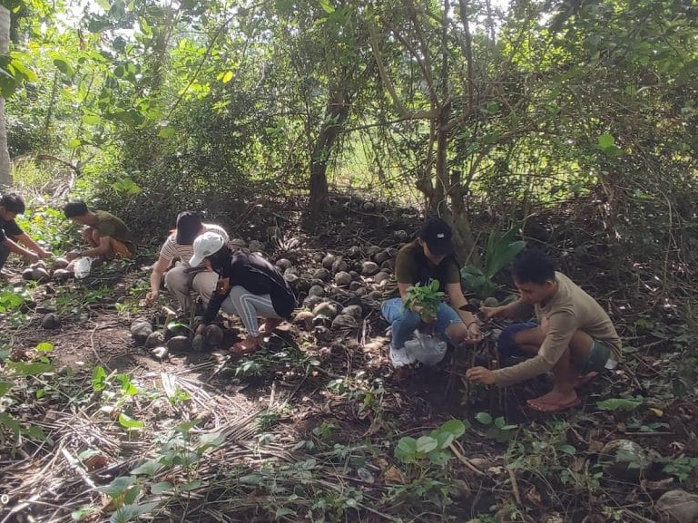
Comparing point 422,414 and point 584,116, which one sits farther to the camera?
point 584,116

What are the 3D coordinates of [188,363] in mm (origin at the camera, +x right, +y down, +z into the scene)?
(-1073, 684, 3464)

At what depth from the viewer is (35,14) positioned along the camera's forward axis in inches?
295

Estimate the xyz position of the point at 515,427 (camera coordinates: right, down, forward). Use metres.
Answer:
(0.84, 0.85, 2.74)

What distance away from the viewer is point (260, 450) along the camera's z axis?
2544 mm

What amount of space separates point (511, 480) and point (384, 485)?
567mm

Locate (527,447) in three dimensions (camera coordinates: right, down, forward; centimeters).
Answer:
(89, 93, 268)

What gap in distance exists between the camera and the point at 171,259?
4081mm

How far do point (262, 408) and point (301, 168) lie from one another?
10.8 ft

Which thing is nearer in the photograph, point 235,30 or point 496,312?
point 496,312

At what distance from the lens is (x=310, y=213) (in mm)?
5849

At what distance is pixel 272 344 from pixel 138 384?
98 centimetres

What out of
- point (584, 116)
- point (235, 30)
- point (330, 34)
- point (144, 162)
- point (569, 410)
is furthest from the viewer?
point (144, 162)

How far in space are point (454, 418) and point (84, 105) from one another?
13.2 ft

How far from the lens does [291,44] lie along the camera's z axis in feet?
16.2

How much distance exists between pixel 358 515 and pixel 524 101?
2.89 metres

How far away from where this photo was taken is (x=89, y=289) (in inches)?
178

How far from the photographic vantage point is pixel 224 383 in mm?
3236

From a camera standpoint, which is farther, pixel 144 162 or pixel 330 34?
pixel 144 162

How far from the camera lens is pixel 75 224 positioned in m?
5.74

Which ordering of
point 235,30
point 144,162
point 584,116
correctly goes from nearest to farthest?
1. point 584,116
2. point 235,30
3. point 144,162

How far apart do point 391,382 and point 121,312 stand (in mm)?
2235

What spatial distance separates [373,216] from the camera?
18.4 feet
